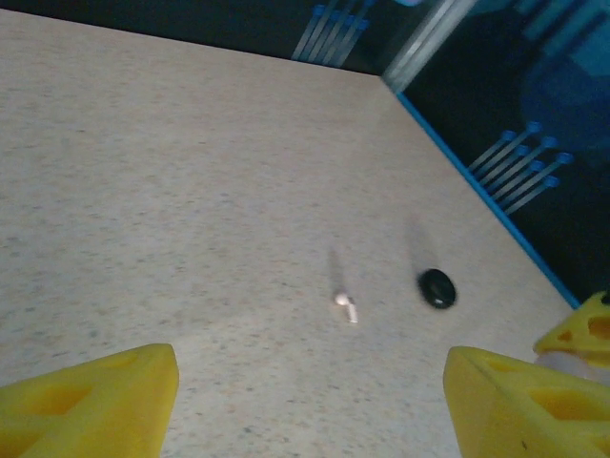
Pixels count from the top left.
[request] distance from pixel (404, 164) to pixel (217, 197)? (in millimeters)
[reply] ~352 mm
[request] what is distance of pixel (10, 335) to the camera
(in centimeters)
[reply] ~21 cm
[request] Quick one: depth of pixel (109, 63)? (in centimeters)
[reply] ~39 cm
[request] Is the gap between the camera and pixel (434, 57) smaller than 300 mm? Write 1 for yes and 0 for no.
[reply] 0
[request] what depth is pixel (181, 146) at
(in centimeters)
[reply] ~37 cm
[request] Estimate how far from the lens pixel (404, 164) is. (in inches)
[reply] ~24 in
